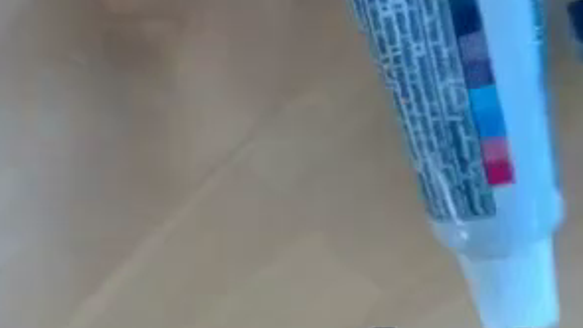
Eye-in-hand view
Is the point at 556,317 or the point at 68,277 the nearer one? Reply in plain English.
The point at 556,317, I think.
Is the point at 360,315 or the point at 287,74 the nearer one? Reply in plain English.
The point at 287,74, I think.
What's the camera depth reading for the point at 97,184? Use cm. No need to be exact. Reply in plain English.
15 centimetres.
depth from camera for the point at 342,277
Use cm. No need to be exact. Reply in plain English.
Close to 14 centimetres.
